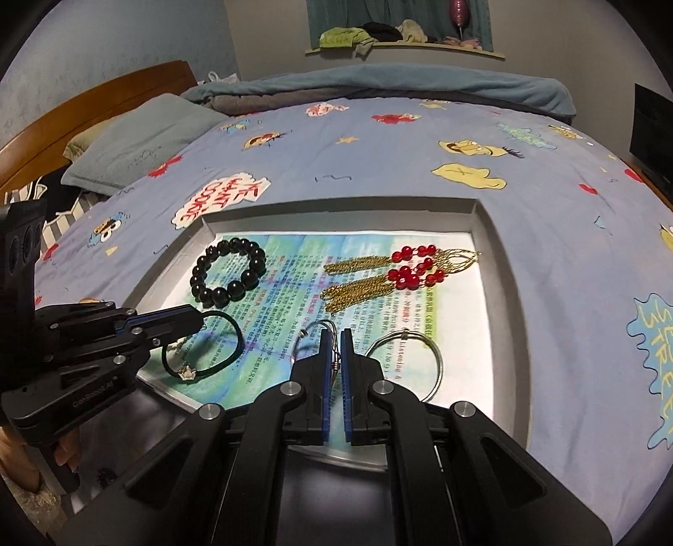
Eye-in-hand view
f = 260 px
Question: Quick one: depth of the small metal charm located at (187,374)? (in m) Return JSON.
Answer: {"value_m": 0.152}

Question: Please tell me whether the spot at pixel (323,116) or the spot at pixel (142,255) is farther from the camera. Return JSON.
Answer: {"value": "spot at pixel (323,116)"}

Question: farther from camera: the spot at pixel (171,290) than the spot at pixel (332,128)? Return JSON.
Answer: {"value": false}

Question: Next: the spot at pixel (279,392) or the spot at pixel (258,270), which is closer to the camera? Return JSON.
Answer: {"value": "spot at pixel (279,392)"}

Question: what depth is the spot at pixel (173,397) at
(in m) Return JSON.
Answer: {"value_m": 0.113}

